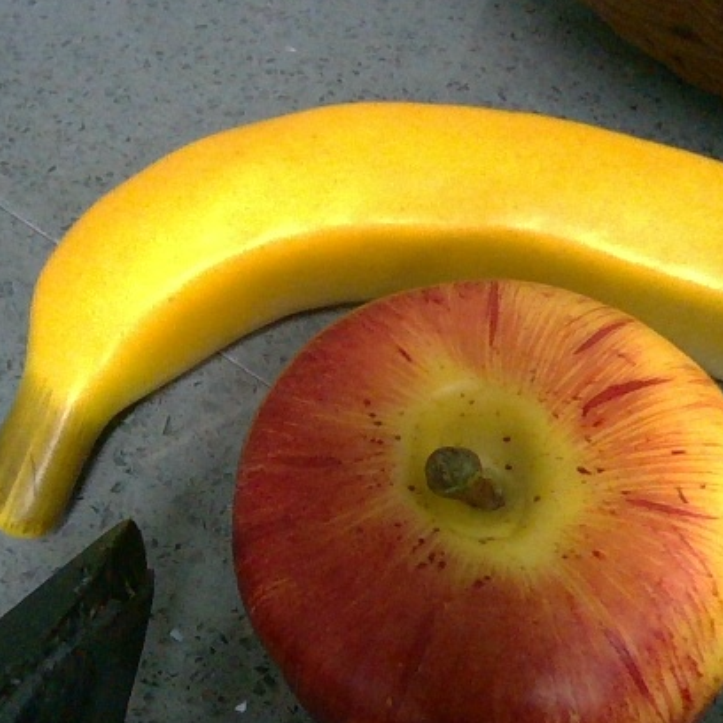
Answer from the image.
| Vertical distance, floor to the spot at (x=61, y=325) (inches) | 1 |
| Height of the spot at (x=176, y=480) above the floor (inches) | 0 |
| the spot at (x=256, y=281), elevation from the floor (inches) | 1 |
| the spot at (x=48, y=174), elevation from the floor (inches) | 0 |
